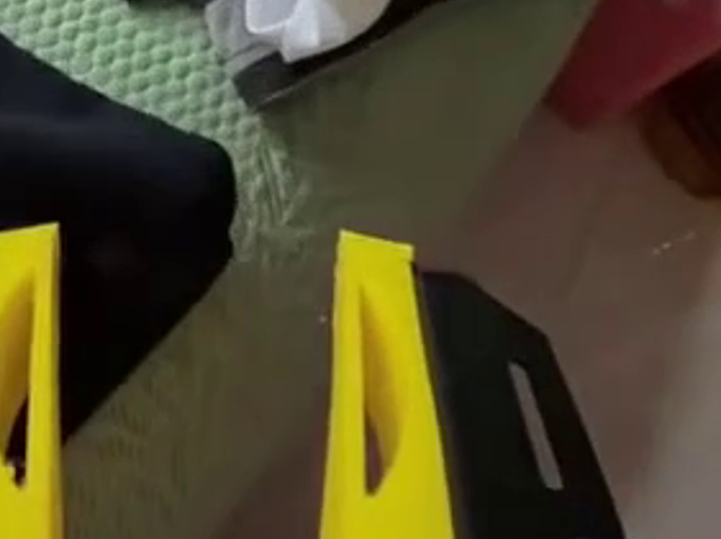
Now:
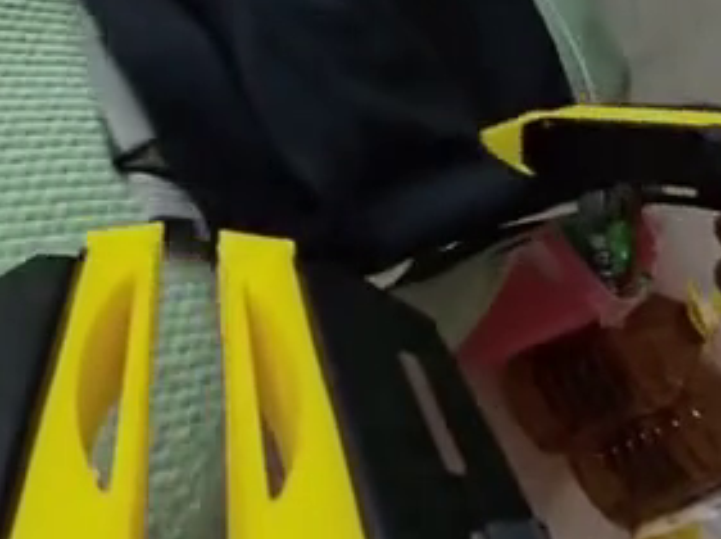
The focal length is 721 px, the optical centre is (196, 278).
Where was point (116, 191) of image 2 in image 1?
out of view
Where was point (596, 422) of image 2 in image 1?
out of view
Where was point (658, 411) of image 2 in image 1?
out of view
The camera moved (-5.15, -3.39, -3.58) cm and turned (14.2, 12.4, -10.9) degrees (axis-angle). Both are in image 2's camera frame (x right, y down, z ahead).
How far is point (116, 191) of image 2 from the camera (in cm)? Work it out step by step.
In image 1: out of view, so can't triangulate
Depth ≈ 31.4 cm
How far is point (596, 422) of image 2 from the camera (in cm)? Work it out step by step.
In image 1: out of view, so can't triangulate
Depth ≈ 112.3 cm
